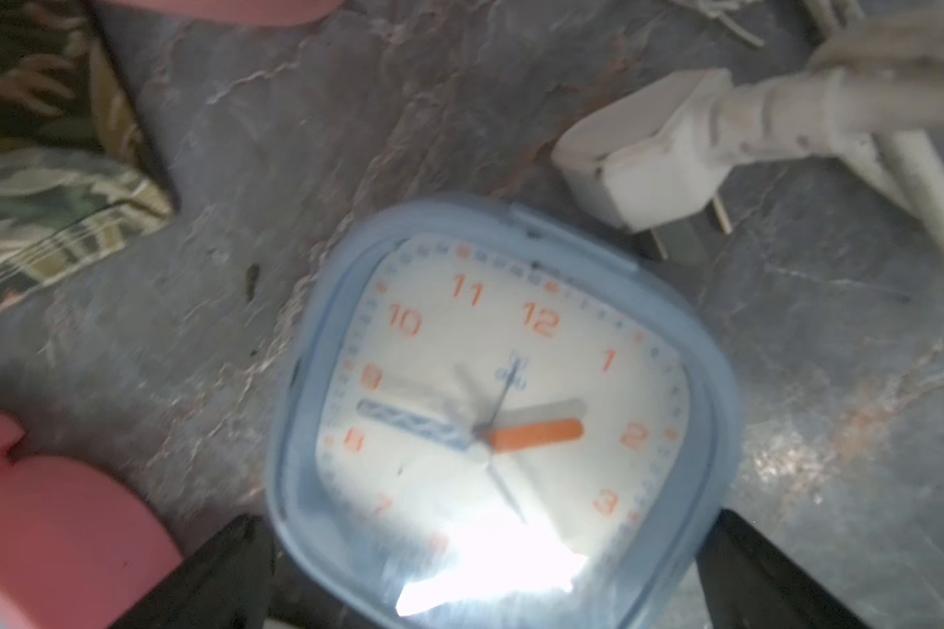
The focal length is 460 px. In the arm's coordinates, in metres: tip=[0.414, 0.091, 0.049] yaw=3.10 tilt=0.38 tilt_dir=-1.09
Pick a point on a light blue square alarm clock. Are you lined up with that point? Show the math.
Light blue square alarm clock: pixel (437, 512)
Going straight down, the gripper lands at: (489, 526)
Offset right in the image ≈ -0.012 m
Offset up in the image ≈ 0.001 m
Image right, in the arm's axes = (cos(yaw), sin(yaw)) = (cos(3.10), sin(3.10)) = (-0.999, 0.042)
Image up, in the arm's axes = (-sin(yaw), cos(yaw)) = (-0.042, -0.999)
Move = offset right × image right + offset up × image up = -0.012 × (-0.999, 0.042) + 0.001 × (-0.042, -0.999) = (0.012, -0.002) m
Goal = tip + move = (0.414, 0.091) + (0.012, -0.002) = (0.426, 0.089) m
Length of the move = √(0.012² + (-0.002)²) = 0.012 m
Lined up (within 0.02 m)? 0.012 < 0.02, so yes
